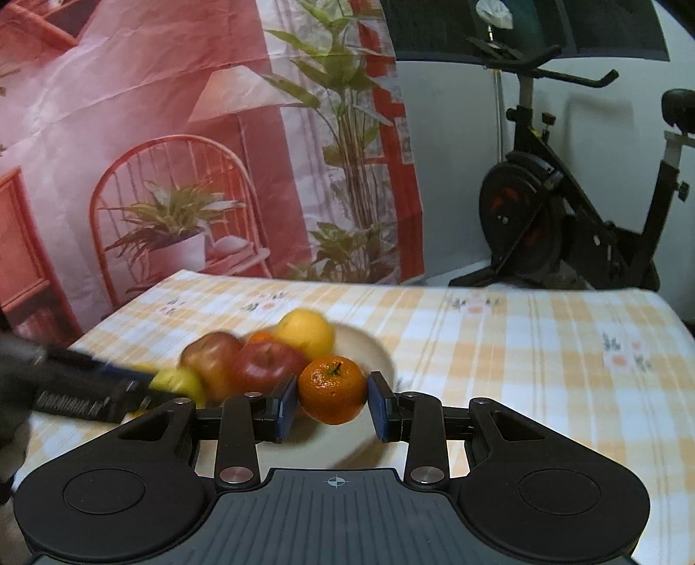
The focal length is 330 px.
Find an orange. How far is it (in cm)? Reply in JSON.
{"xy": [331, 387], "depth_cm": 12.7}
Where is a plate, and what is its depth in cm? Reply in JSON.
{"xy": [312, 446], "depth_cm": 22.1}
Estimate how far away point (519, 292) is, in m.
0.350
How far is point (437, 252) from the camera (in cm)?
142.6
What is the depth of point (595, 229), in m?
0.616
